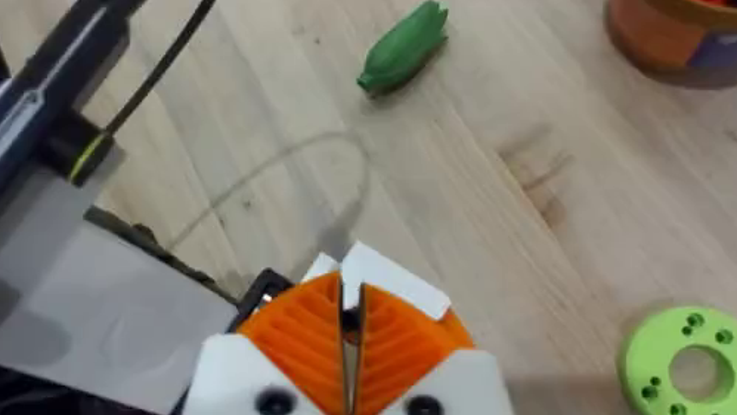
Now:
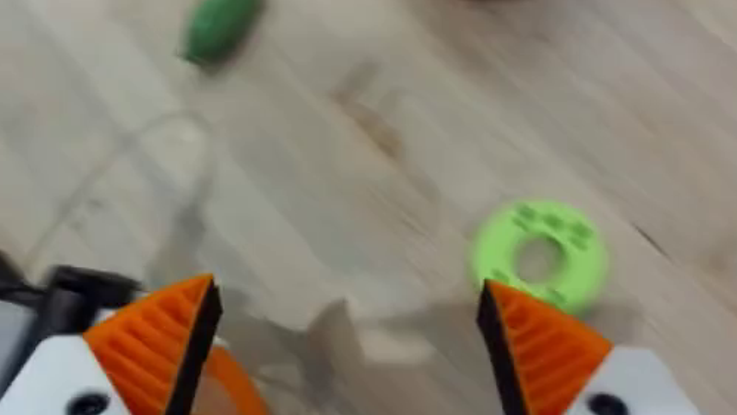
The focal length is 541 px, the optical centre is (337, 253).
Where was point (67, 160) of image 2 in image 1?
[226, 157]
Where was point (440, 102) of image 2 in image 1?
[615, 181]
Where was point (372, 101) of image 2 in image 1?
[542, 165]
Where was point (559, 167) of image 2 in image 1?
[733, 276]
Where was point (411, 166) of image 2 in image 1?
[570, 238]
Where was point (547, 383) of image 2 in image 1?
on the gripper
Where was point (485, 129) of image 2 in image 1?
[658, 218]
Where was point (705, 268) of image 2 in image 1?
out of view
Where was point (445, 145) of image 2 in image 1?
[611, 225]
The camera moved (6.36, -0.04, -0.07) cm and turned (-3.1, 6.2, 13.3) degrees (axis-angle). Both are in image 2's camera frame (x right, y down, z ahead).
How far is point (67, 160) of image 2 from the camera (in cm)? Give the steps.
Match in image 1: (226, 157)
Lens distortion: small
Corrected for the turn = (226, 157) rotated by (3.1, -6.2, -13.3) degrees = (139, 160)
Shift in x = 139 - 67 = 72 px
Pixels from centre = 139 - 337 = -198 px
Depth = (focal length * move right - pixels from centre * move ahead) / shift = (541 * 6.36 - (-198) * (-0.07)) / 72 = (3440.76 - 13.86) / 72 = 3426.9 / 72 = 47.6 cm
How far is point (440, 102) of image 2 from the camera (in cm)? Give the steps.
Match in image 1: (615, 181)
Lens distortion: small
Corrected for the turn = (615, 181) rotated by (3.1, -6.2, -13.3) degrees = (522, 102)
Shift in x = 522 - 440 = 82 px
Pixels from centre = 522 - 337 = 185 px
Depth = (focal length * move right - pixels from centre * move ahead) / shift = (541 * 6.36 - 185 * (-0.07)) / 82 = (3440.76 - (-12.95)) / 82 = 3453.71 / 82 = 42.1 cm
